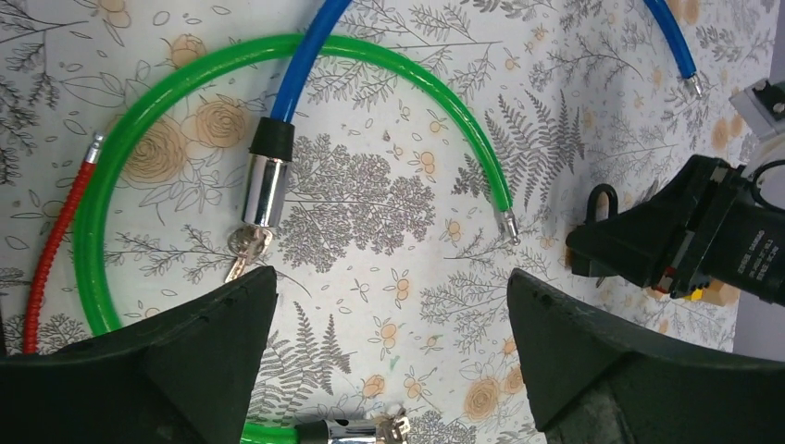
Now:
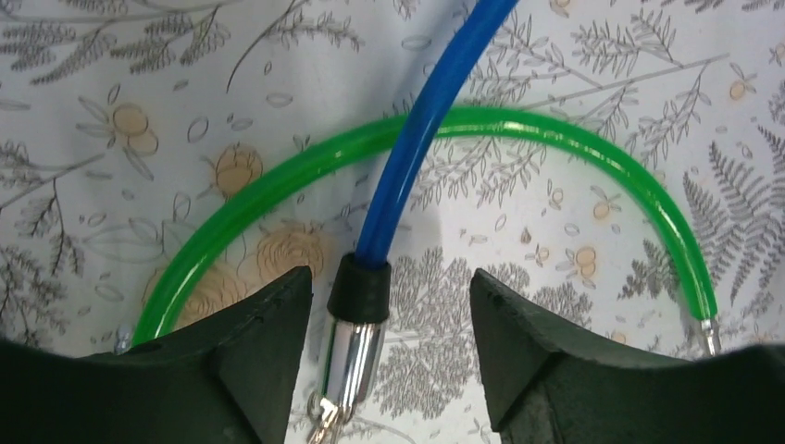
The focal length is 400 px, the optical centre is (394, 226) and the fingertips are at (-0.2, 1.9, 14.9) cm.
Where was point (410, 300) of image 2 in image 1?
[307, 170]
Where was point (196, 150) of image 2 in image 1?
[159, 32]
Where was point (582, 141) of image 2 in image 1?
[420, 75]
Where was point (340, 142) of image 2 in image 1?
[261, 41]
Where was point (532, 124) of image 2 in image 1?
[388, 58]
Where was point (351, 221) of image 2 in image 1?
[266, 103]
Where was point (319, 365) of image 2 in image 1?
[240, 200]
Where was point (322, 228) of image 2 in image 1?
[245, 106]
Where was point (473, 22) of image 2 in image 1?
out of view
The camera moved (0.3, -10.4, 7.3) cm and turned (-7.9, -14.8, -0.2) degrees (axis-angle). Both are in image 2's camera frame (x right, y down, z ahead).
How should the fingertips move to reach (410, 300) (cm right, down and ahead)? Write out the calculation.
Same point in image 1: (307, 170)
Lens distortion: small
Corrected for the turn = (307, 170) rotated by (7.9, 14.8, 0.2) degrees = (411, 114)
Disparity in y = 114 - 300 = -186 px
Pixels from centre = 114 - 226 = -112 px
Depth = (focal length * move down - pixels from centre * move ahead) / disparity = (400 * (-10.4) - (-112) * 7.3) / (-186) = (-4160 - (-817.6)) / (-186) = -3342.4 / (-186) = 18.0 cm
Right of the camera = (x - centre x) * depth / focal length = (410 - 394) * 18.0 / 400 = 0.7 cm
Down from the camera = (y - centre y) * depth / focal length = (300 - 226) * 18.0 / 400 = 3.3 cm
Offset = (right, down, depth) - fingertips = (0.7, 3.3, 18.0) - (-0.2, 1.9, 14.9) = (0.9, 1.4, 3.1) cm
Would closing now pinch that exact spot? no
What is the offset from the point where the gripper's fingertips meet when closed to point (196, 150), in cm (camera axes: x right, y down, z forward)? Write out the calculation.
Same point in image 1: (159, 32)
Lens distortion: small
Corrected for the turn = (159, 32) rotated by (7.9, 14.8, 0.2) degrees = (271, -15)
Disparity in y = -15 - 150 = -165 px
Pixels from centre = -15 - 226 = -241 px
Depth = (focal length * move down - pixels from centre * move ahead) / disparity = (400 * (-10.4) - (-241) * 7.3) / (-165) = (-4160 - (-1759.3)) / (-165) = -2400.7 / (-165) = 14.5 cm
Right of the camera = (x - centre x) * depth / focal length = (196 - 394) * 14.5 / 400 = -7.2 cm
Down from the camera = (y - centre y) * depth / focal length = (150 - 226) * 14.5 / 400 = -2.8 cm
Offset = (right, down, depth) - fingertips = (-7.2, -2.8, 14.5) - (-0.2, 1.9, 14.9) = (-7.0, -4.7, -0.4) cm
Would closing now pinch that exact spot? no
